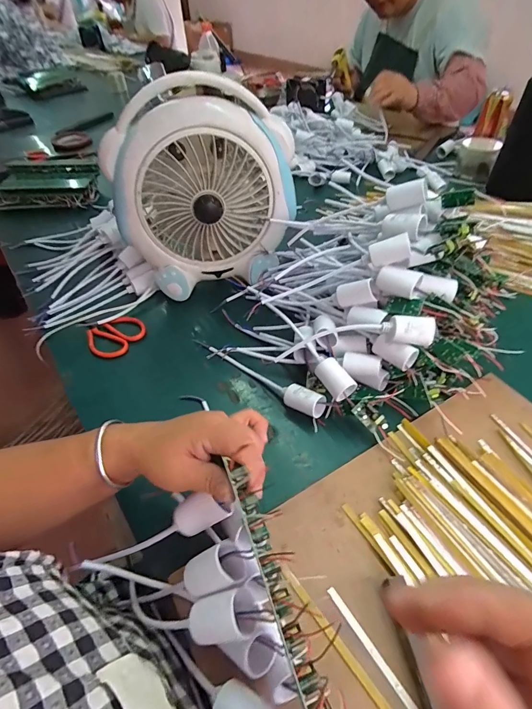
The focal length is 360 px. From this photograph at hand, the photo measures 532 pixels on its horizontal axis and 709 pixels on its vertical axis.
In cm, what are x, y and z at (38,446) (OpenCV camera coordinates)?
(-20.3, 8.2, 32.3)

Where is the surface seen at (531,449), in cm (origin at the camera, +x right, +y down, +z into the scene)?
(28.8, 10.3, 39.3)

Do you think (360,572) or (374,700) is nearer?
(374,700)

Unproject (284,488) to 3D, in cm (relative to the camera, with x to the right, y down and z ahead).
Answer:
(2.0, 13.9, 37.6)

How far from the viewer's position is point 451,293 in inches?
16.21

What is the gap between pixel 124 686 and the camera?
0.189m

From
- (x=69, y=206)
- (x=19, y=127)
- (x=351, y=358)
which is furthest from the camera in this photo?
(x=19, y=127)

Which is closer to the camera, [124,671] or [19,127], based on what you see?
[124,671]

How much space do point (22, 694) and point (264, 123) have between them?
551 millimetres

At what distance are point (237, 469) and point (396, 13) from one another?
134.9cm

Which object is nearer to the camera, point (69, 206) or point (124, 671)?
point (124, 671)

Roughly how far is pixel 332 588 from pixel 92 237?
0.684 m

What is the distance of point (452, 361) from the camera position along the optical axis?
1.360 feet

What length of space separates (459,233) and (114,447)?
39.8 cm

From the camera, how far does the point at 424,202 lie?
0.418m

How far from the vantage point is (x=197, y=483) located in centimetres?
27.4

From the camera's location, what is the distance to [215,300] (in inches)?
23.12

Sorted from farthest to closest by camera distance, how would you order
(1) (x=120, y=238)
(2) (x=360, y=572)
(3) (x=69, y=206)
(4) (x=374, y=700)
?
(3) (x=69, y=206)
(1) (x=120, y=238)
(2) (x=360, y=572)
(4) (x=374, y=700)

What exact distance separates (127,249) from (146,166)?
0.166 m

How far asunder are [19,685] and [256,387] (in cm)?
33.0

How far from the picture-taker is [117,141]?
0.445 metres

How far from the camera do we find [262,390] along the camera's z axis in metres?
0.460

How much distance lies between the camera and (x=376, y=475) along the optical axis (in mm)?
379
